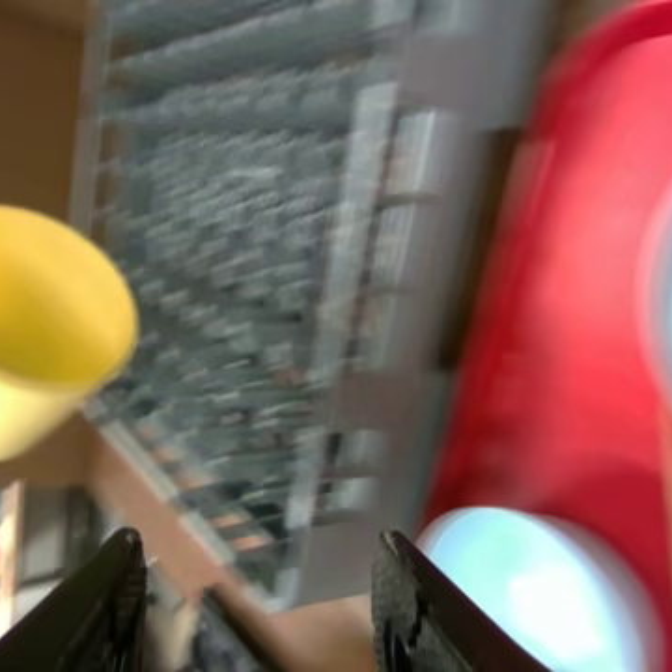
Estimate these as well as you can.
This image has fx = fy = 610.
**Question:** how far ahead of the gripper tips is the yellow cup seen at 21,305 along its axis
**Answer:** That'd be 0.140 meters.

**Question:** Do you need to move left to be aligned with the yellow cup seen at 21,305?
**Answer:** yes

